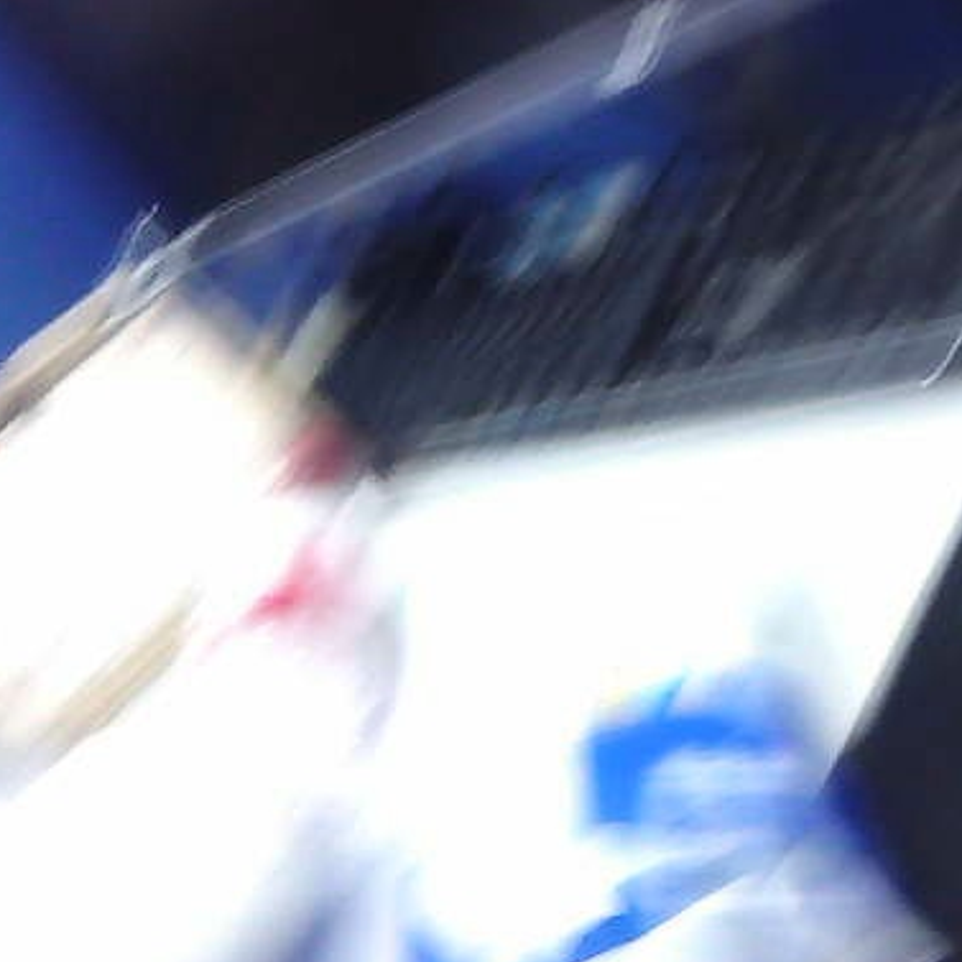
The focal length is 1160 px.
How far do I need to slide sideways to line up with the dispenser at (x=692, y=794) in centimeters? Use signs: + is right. 1.5
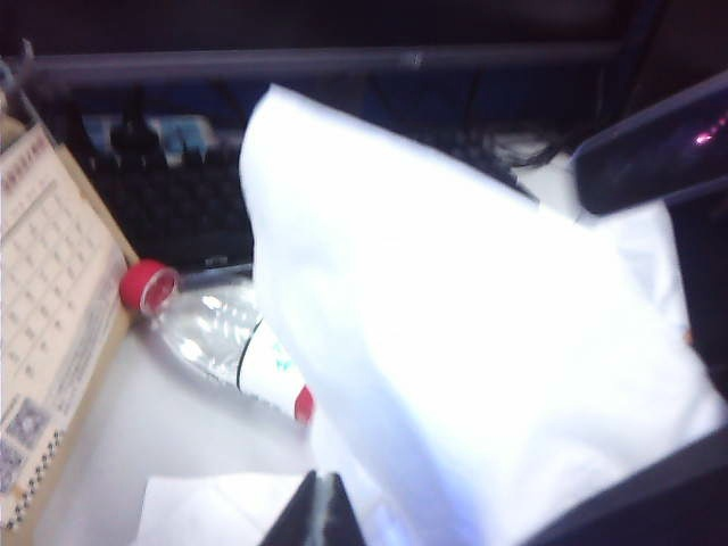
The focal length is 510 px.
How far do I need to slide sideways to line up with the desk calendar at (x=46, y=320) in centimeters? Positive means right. -15.4
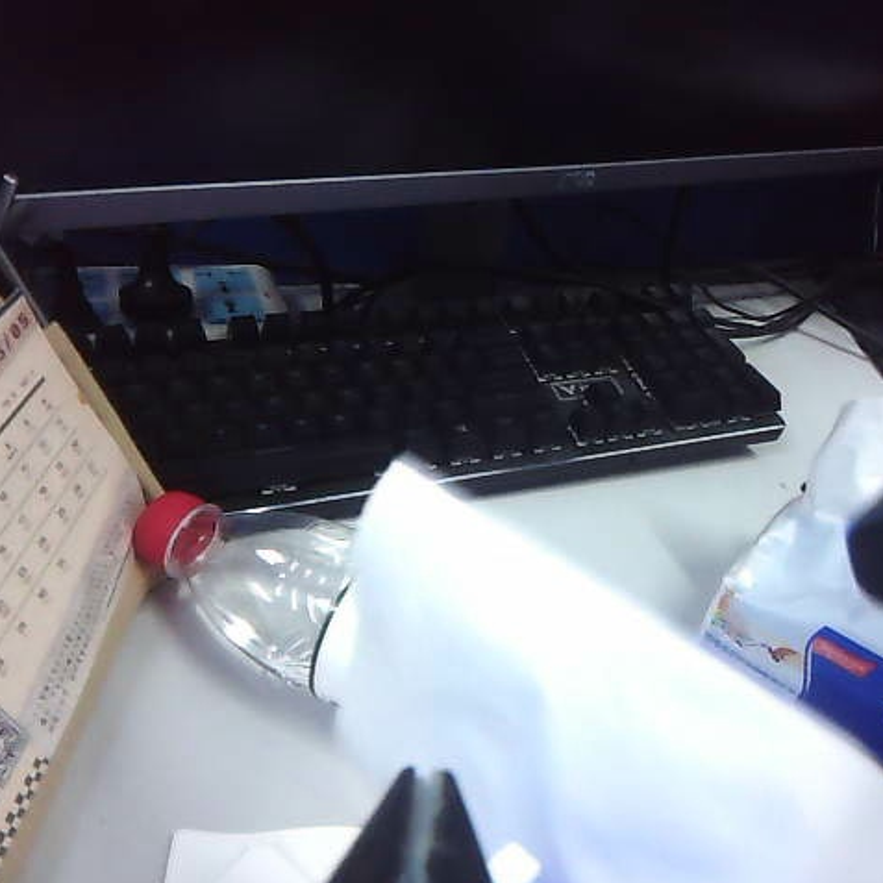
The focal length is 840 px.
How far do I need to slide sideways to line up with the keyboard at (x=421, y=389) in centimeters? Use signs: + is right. -4.1
